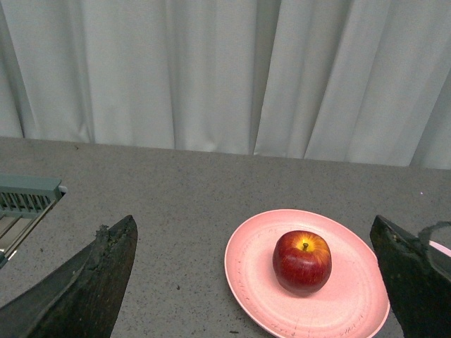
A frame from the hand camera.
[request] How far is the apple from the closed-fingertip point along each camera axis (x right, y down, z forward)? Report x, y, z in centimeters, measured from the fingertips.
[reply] (8.6, 8.7, 25.2)
